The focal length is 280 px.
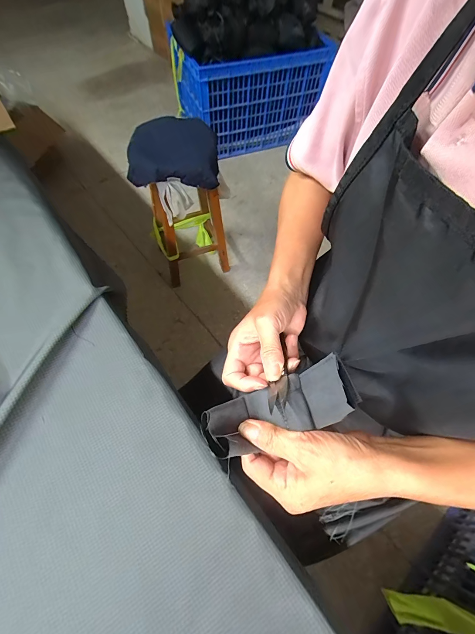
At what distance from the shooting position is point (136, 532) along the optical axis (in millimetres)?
275

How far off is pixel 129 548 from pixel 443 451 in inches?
11.51

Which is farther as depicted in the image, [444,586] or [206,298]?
[206,298]

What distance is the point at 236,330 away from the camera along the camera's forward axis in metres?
0.270

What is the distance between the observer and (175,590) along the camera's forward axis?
25.5cm

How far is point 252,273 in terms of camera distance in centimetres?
142.0

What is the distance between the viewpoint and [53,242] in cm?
44.6

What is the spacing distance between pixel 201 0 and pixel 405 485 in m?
1.760

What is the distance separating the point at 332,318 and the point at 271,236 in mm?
1359

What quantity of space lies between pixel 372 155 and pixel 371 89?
0.073 meters

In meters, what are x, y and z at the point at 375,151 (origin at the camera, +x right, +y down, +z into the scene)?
(0.093, -0.110, 0.186)

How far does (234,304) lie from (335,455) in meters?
1.168

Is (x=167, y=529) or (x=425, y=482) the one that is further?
(x=167, y=529)

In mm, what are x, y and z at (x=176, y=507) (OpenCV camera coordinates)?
(-63, 196, 286)

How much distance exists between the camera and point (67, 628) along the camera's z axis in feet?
0.785

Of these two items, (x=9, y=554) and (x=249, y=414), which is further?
(x=9, y=554)

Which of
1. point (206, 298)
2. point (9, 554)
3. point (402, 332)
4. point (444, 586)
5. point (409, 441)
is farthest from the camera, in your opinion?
point (206, 298)

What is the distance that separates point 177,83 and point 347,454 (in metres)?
1.854

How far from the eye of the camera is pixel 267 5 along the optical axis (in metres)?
1.284

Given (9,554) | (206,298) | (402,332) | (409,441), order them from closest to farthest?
(402,332) < (409,441) < (9,554) < (206,298)

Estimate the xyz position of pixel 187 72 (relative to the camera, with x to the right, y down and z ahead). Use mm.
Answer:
(-247, -1201, 1365)

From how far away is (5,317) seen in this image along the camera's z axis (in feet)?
1.271

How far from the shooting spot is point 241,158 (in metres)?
1.805
